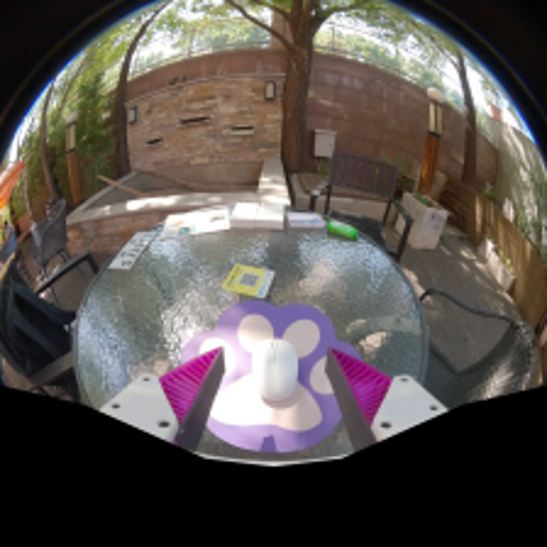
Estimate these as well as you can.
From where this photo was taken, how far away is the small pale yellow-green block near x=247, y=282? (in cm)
approximately 42.6 centimetres
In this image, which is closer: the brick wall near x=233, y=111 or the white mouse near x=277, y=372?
the white mouse
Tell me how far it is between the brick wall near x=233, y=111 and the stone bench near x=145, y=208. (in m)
approximately 2.085 metres
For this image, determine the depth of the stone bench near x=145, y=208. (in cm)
approximately 142.0 centimetres
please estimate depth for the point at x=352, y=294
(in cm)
approximately 41.0 centimetres
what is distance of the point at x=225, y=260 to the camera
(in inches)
approximately 18.9 inches
